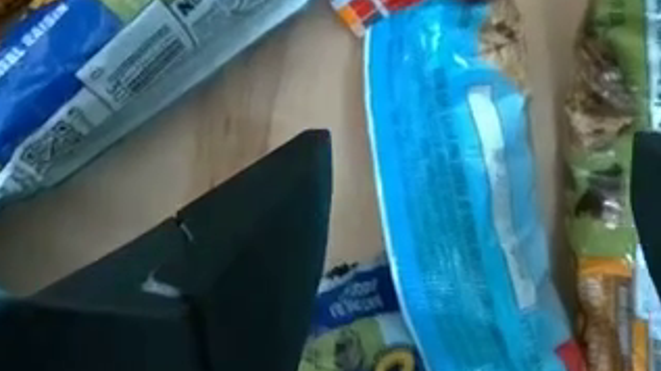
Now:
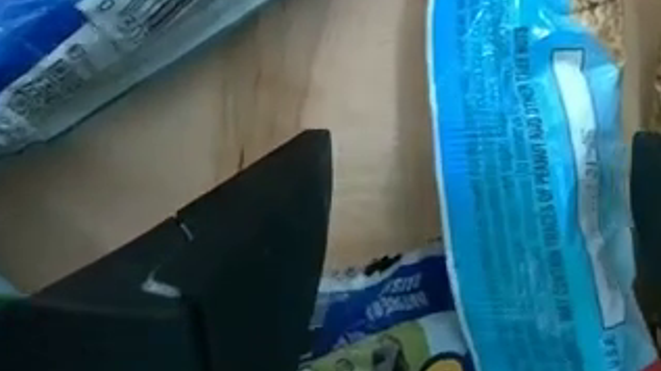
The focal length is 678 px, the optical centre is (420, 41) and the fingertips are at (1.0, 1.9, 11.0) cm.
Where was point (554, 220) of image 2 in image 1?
[473, 224]
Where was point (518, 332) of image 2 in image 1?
[450, 319]
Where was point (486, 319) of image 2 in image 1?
[424, 310]
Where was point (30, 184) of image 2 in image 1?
[39, 222]
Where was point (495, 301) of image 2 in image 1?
[429, 293]
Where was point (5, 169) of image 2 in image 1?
[19, 211]
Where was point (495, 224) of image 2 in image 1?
[425, 229]
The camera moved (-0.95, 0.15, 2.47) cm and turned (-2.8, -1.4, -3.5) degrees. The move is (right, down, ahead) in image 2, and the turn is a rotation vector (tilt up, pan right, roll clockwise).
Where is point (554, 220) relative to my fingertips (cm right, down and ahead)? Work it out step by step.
Match in image 1: (473, 224)
Lens distortion: small
With the camera's turn undone = (473, 224) rotated by (2.8, 1.4, 3.5) degrees = (479, 193)
Disparity in x = 479 - 554 = -75 px
Pixels from centre = 479 - 420 = 59 px
Depth = (focal length * move right - pixels from centre * move ahead) / disparity = (678 * (-0.95) - 59 * 2.47) / (-75) = (-644.1 - 145.73) / (-75) = -789.83 / (-75) = 10.5 cm
Right of the camera = (x - centre x) * depth / focal length = (554 - 420) * 10.5 / 678 = 2.1 cm
Down from the camera = (y - centre y) * depth / focal length = (220 - 41) * 10.5 / 678 = 2.8 cm
From the fingertips = (right, down, depth) - fingertips = (2.1, 2.8, 10.5) - (1.0, 1.9, 11.0) = (1.1, 0.9, -0.5) cm
Between the fingers? yes
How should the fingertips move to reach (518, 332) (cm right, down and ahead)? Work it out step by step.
Match in image 1: (450, 319)
Lens distortion: small
With the camera's turn undone = (450, 319) rotated by (2.8, 1.4, 3.5) degrees = (450, 283)
Disparity in x = 450 - 518 = -68 px
Pixels from centre = 450 - 420 = 30 px
Depth = (focal length * move right - pixels from centre * move ahead) / disparity = (678 * (-0.95) - 30 * 2.47) / (-68) = (-644.1 - 74.1) / (-68) = -718.2 / (-68) = 10.6 cm
Right of the camera = (x - centre x) * depth / focal length = (518 - 420) * 10.6 / 678 = 1.5 cm
Down from the camera = (y - centre y) * depth / focal length = (332 - 41) * 10.6 / 678 = 4.5 cm
From the fingertips = (right, down, depth) - fingertips = (1.5, 4.5, 10.6) - (1.0, 1.9, 11.0) = (0.5, 2.6, -0.4) cm
Between the fingers? no
